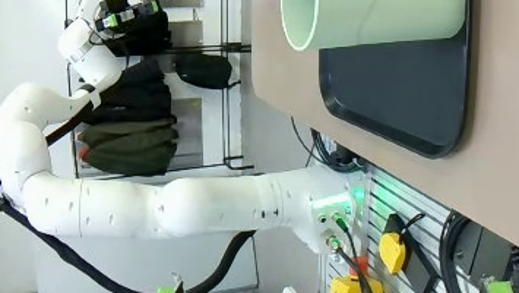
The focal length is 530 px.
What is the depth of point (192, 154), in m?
4.368
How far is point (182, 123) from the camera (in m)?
4.292
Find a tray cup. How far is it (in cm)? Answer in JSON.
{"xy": [374, 0], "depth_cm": 42.5}
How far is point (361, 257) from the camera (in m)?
0.999
